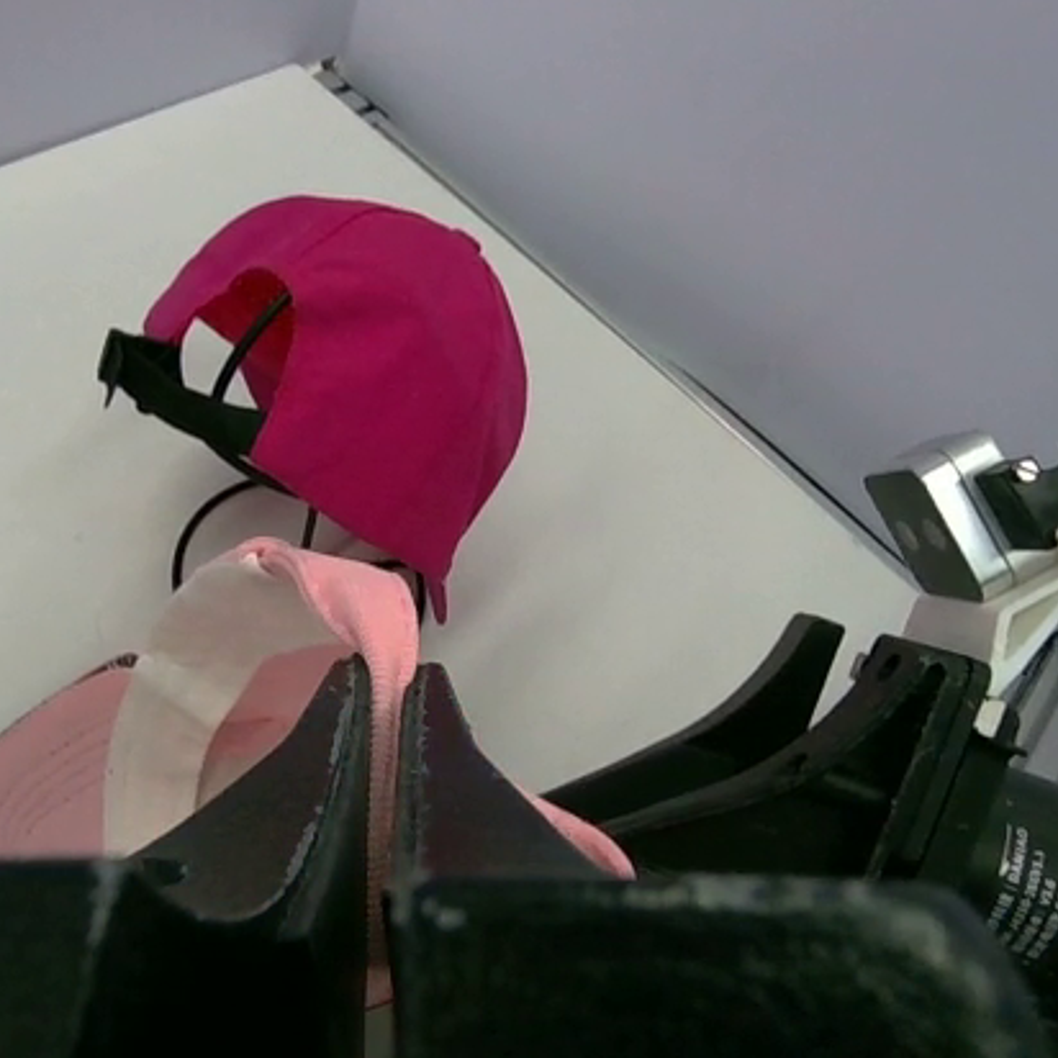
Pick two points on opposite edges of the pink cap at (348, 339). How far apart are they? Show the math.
True size ~ 15.2 cm
Edge pixels: (219, 232), (504, 468)
Apparent size = sqrt((504 - 219)**2 + (468 - 232)**2) = 370 px
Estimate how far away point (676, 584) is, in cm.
65.4
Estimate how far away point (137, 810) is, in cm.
20.3
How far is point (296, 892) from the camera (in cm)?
6.8
